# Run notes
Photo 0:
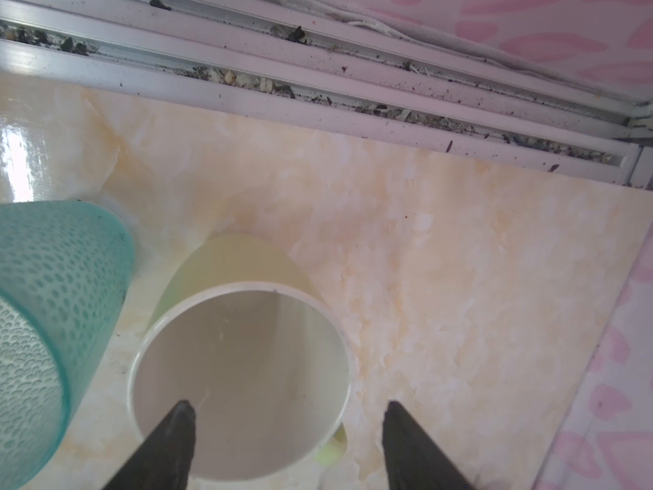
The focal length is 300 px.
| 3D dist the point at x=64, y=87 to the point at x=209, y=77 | 7.8 centimetres |
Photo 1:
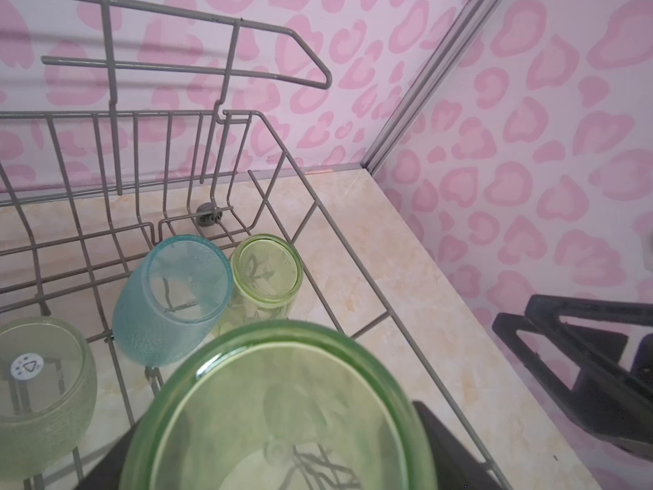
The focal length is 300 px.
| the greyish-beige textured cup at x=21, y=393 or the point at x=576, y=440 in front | the greyish-beige textured cup at x=21, y=393 |
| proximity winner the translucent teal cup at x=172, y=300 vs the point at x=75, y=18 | the translucent teal cup at x=172, y=300 |
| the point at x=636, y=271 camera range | 47.5 centimetres |
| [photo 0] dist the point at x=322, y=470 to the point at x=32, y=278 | 28.2 centimetres |
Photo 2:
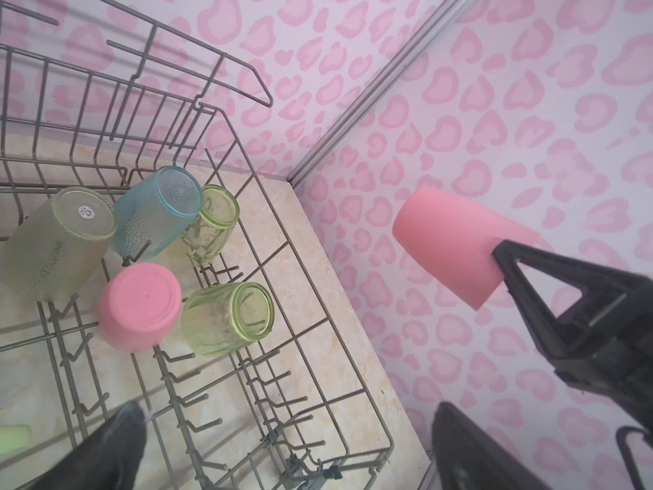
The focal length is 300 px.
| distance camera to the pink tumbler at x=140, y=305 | 23.5 centimetres |
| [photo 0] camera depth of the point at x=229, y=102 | 18.3 centimetres |
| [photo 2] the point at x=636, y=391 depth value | 17.8 centimetres |
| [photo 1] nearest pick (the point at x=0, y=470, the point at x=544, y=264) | the point at x=0, y=470 |
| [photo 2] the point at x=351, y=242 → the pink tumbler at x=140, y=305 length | 63.0 centimetres |
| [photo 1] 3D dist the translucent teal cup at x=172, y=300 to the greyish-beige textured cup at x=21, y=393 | 8.3 centimetres |
